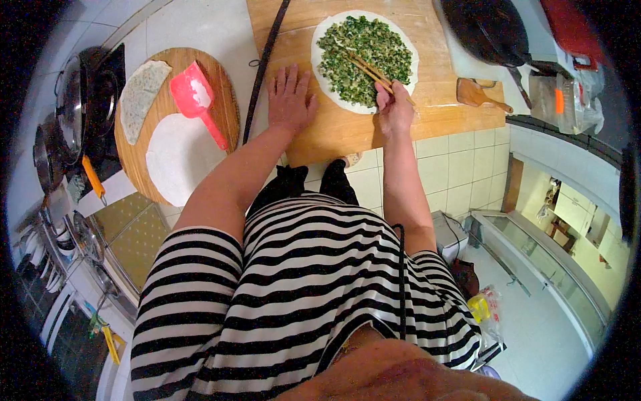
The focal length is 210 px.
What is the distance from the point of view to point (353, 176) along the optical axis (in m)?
1.05

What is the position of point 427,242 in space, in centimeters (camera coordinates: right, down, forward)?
(20.6, 9.3, 35.6)

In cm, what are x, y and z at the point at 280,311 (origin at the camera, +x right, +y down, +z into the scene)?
(-3.2, 9.1, 14.0)

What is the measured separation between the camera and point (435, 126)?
465 mm

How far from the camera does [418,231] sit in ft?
1.19

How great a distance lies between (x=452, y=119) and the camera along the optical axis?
0.46m

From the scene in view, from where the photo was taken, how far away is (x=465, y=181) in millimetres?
1406

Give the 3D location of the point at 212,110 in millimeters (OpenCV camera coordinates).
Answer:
(-250, -193, 396)

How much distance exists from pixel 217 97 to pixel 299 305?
1.481 feet

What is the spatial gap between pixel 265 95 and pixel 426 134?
41.3cm

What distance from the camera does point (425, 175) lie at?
4.422 feet

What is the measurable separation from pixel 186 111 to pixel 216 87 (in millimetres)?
91

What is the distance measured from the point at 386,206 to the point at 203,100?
0.47m

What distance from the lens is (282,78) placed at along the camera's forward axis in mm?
382

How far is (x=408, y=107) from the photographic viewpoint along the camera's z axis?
37.1 cm

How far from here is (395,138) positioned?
38.6 centimetres

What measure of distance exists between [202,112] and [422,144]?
1.29 m
